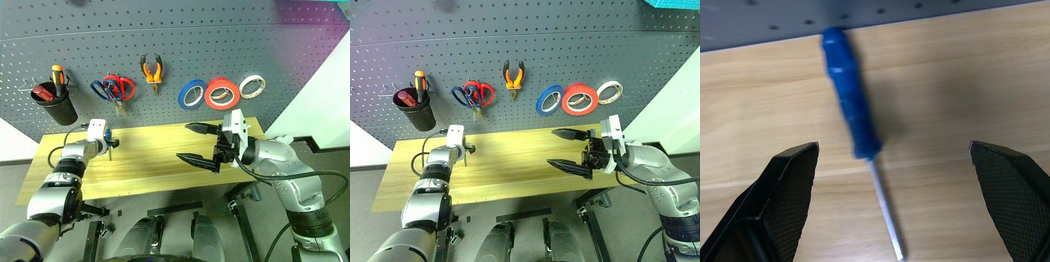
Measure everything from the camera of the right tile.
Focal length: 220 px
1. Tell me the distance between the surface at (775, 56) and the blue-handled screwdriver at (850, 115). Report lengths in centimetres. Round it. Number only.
8
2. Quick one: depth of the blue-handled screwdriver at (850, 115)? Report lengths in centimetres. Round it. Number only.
15
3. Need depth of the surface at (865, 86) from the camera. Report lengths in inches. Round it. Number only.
6
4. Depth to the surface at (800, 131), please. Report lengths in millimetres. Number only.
162
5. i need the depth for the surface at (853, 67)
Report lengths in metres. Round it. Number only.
0.15
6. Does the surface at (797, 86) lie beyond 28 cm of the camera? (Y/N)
N
